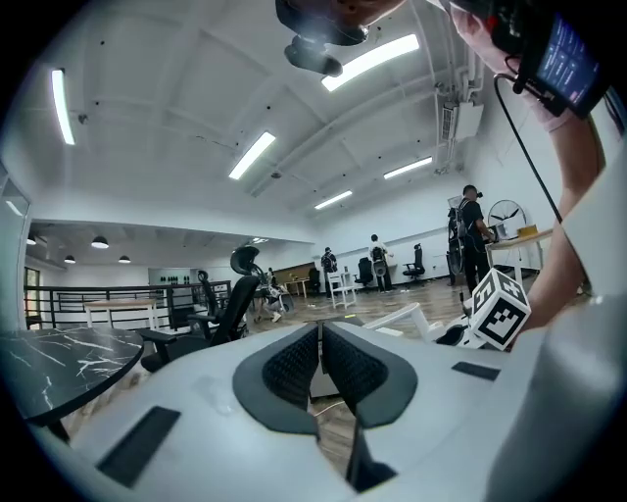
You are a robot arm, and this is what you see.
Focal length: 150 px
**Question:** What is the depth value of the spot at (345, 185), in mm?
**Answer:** ~4368 mm

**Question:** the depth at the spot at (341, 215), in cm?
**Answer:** ~523 cm

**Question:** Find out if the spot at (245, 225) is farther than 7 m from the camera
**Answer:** no

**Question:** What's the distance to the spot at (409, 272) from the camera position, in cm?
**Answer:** ~385 cm

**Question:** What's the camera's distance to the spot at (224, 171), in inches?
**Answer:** ~114 in

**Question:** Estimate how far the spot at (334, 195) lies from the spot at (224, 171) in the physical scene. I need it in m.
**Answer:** ~3.20 m

